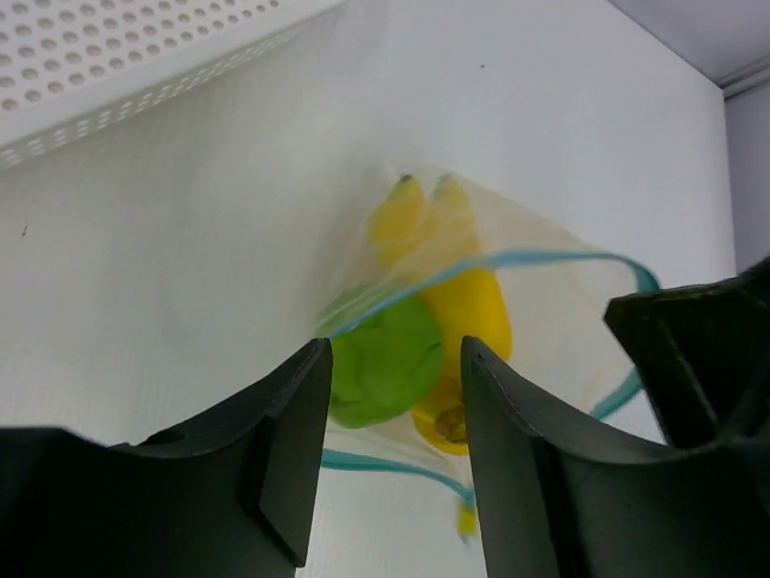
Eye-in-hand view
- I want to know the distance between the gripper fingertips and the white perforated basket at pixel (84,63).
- ~25.3 centimetres
